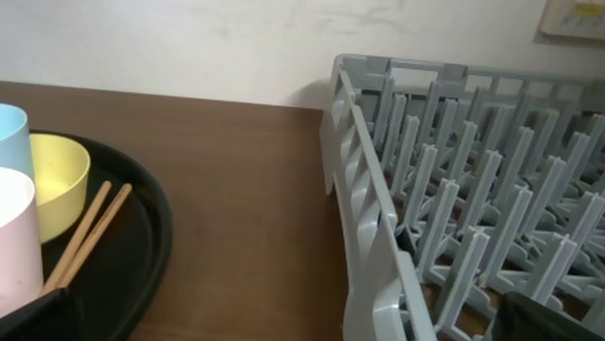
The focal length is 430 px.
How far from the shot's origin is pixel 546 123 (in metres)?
0.47

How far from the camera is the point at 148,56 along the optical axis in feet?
1.90

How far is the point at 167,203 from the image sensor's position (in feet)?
1.21

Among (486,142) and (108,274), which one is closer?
(108,274)

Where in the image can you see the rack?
(464, 182)

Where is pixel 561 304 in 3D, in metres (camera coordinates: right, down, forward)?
(0.194, 0.100, 0.335)

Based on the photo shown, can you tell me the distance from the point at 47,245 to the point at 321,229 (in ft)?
0.75

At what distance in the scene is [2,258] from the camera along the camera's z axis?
0.24m

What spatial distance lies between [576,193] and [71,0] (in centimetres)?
63.9

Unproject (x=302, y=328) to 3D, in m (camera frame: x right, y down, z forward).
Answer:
(0.000, 0.109, 0.304)

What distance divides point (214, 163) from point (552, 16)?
1.515ft

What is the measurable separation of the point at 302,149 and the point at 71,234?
26.7cm

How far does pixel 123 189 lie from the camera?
1.285 feet

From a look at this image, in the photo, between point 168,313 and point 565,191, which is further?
point 565,191

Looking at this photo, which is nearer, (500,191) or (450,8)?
(500,191)

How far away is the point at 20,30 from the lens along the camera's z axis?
1.814 feet

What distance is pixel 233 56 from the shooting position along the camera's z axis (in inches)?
22.86

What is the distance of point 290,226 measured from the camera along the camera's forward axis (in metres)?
0.40
